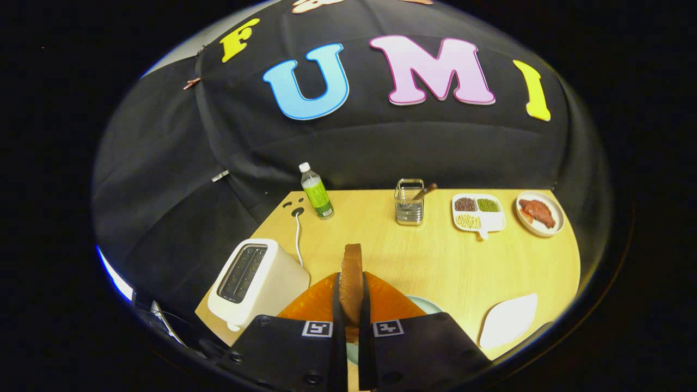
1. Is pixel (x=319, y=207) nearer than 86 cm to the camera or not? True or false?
true
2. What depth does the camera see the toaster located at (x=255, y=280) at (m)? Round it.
It's 0.23 m away.
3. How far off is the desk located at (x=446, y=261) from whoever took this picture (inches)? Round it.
Maybe 14 in.
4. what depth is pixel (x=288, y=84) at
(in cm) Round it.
I'd estimate 49 cm.
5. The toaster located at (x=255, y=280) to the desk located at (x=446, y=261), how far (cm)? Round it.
I get 39 cm.
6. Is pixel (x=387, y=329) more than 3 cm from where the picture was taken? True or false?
true
